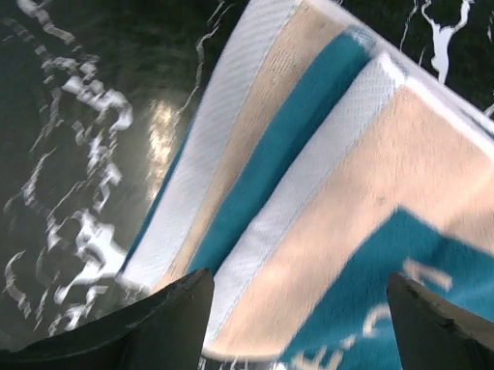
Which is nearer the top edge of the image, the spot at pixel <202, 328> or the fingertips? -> The fingertips.
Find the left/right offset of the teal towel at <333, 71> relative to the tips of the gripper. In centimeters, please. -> Right: 1.4 centimeters.
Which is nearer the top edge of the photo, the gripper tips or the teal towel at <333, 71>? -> The teal towel at <333, 71>.
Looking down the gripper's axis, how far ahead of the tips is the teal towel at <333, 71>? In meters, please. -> 0.089 meters.
